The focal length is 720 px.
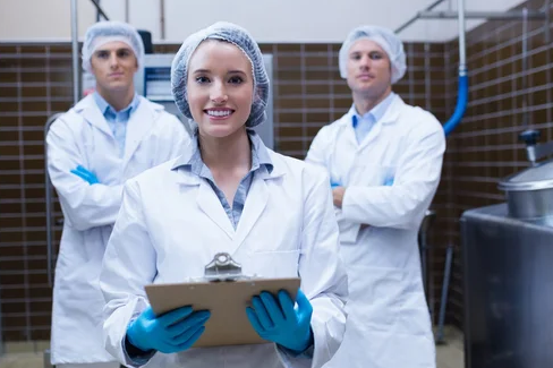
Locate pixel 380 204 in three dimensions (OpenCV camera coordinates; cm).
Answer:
(31, 6, 216)

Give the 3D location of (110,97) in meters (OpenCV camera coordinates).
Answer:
(-0.56, -0.29, 2.45)

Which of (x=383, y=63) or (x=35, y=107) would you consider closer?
(x=383, y=63)

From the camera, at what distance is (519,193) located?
2.00m

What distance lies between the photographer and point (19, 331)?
4068 mm

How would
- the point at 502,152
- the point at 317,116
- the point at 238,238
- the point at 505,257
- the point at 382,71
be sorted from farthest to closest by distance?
1. the point at 317,116
2. the point at 502,152
3. the point at 382,71
4. the point at 505,257
5. the point at 238,238

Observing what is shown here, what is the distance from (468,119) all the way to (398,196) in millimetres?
2029

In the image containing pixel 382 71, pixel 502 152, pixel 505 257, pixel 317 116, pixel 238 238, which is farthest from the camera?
pixel 317 116

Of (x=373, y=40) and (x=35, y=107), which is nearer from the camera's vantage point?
(x=373, y=40)

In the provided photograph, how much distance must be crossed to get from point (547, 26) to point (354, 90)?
1125mm

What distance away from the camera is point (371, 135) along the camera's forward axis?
7.76 ft

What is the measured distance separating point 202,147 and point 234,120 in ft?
0.38

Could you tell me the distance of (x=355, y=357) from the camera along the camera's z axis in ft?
7.27

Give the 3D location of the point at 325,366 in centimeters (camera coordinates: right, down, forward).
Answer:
(15, 57, 224)

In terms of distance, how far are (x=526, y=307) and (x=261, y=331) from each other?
3.58ft

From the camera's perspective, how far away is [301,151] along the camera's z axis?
419 centimetres

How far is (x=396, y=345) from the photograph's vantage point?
219 centimetres

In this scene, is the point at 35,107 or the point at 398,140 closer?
the point at 398,140

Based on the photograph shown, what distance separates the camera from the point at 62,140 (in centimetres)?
231

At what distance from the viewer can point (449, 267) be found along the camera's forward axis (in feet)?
13.1

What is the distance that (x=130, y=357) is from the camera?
119cm

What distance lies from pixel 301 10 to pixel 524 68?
142 cm

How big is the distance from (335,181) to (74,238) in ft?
2.88
